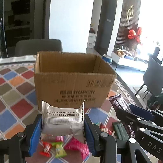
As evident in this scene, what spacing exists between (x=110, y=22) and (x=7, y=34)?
132.36 inches

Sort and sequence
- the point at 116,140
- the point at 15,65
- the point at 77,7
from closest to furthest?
the point at 116,140
the point at 15,65
the point at 77,7

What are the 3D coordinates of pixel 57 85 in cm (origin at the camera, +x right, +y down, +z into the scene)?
(-5.9, 1.0, 24.0)

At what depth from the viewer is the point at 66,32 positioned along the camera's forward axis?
4.246 ft

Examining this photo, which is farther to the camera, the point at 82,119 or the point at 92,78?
the point at 92,78

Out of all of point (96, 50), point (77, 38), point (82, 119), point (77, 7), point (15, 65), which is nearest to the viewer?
point (82, 119)

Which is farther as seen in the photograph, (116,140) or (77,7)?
(77,7)

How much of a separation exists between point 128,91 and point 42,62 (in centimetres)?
45.1

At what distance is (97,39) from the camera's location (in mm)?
3399

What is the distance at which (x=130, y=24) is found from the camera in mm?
2100

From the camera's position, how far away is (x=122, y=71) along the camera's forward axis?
2492 mm

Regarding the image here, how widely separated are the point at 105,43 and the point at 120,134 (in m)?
3.255

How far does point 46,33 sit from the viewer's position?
120.5 centimetres

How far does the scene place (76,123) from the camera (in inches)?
3.90

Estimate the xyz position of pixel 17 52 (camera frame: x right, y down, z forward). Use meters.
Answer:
(-0.464, -0.235, 0.602)

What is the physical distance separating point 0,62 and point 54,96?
0.577 metres

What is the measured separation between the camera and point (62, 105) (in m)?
0.296

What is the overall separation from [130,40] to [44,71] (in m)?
2.779

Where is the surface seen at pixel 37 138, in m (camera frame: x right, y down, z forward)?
(-0.040, 0.053, 0.073)

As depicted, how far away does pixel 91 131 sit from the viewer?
0.082 m

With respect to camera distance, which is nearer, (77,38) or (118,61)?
(77,38)

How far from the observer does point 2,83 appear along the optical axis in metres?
0.350

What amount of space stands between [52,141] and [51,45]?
0.664 m
